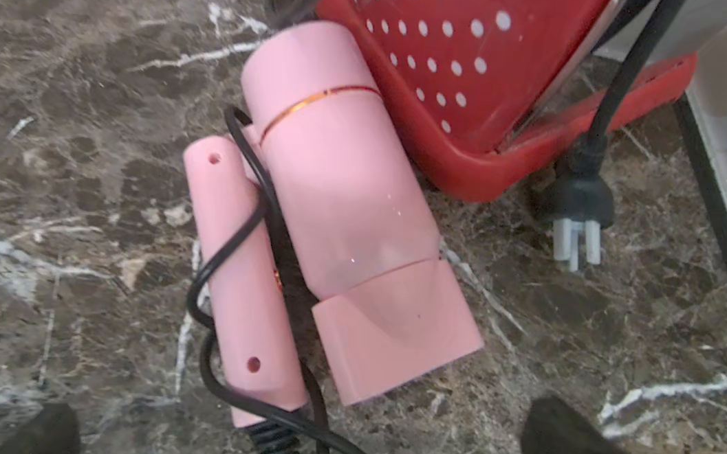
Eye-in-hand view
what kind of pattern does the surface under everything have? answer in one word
marbled
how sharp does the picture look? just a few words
a bit soft and blurry
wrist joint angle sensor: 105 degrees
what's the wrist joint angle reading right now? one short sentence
the wrist joint angle reads 105 degrees.
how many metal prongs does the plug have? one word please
three
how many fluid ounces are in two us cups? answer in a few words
16 us fluid ounces
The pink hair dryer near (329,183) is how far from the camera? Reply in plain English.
The estimated depth of the pink hair dryer near (329,183) from the camera is 20 cm.
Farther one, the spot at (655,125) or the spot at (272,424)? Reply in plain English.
Between the spot at (655,125) and the spot at (272,424), the more distant from the lens is the spot at (655,125).
